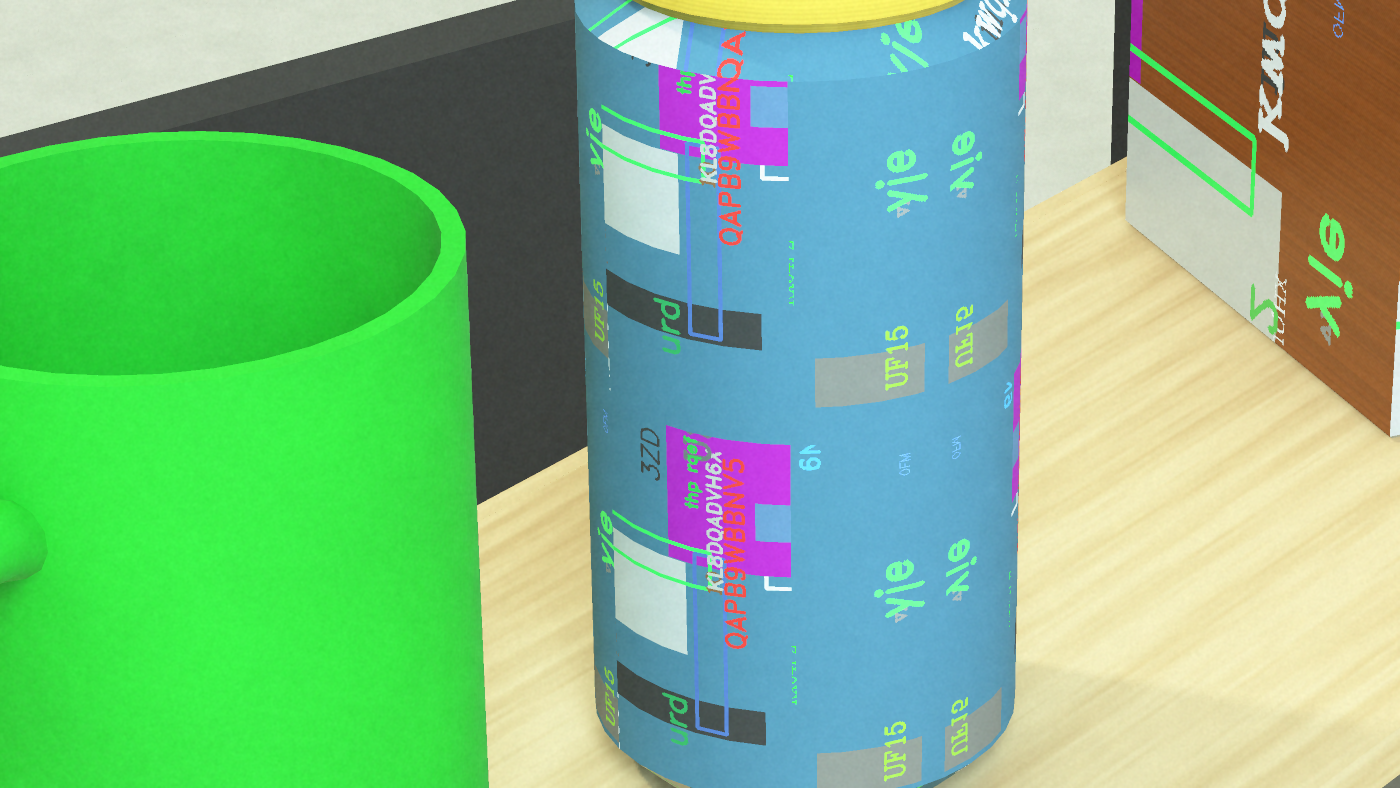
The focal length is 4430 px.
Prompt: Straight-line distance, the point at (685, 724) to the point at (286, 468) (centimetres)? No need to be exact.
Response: 12 cm

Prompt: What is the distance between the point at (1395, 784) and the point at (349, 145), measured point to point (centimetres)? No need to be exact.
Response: 32 cm

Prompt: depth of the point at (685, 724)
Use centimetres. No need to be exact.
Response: 62 cm

